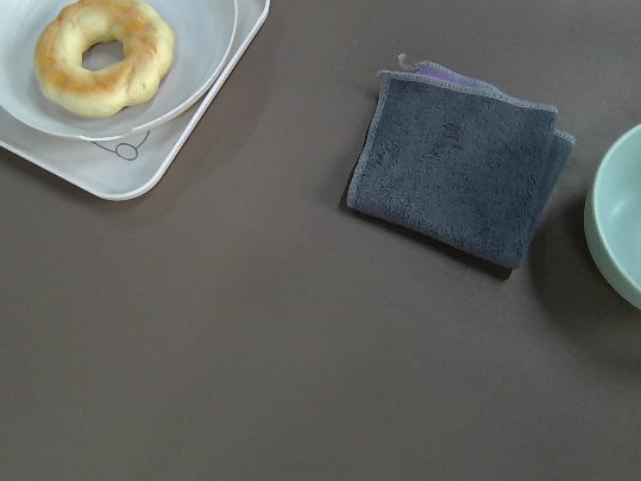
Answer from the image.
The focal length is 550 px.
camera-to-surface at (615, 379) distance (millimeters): 344
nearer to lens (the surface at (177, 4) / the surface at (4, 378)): surface at (4, 378)
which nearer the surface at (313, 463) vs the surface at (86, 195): surface at (313, 463)
